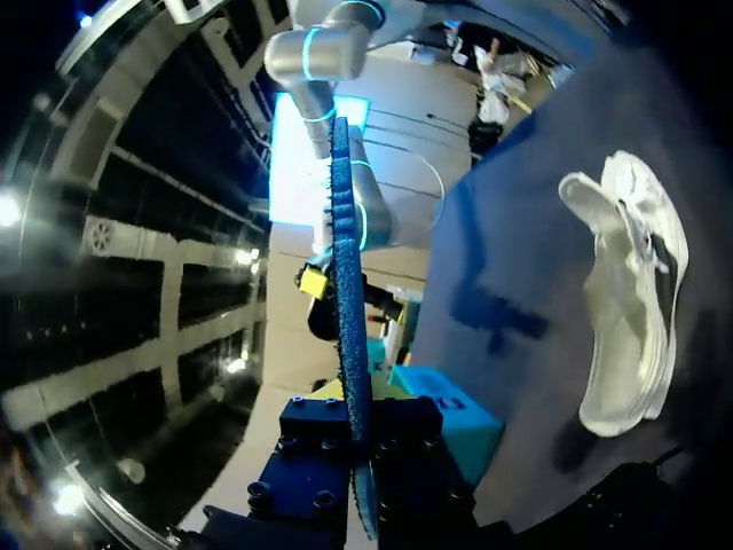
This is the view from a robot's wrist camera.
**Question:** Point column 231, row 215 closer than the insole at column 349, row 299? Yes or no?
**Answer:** no

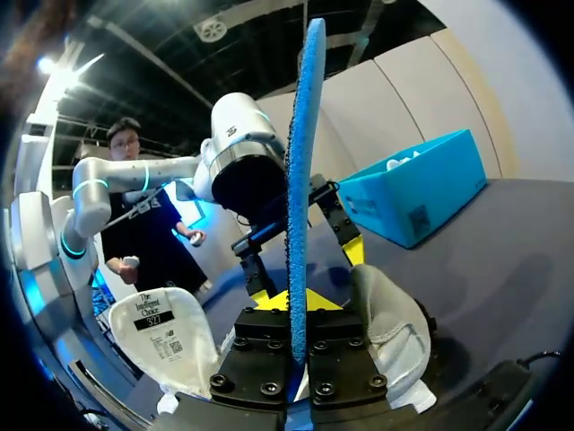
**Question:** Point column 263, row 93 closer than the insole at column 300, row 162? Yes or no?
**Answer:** no

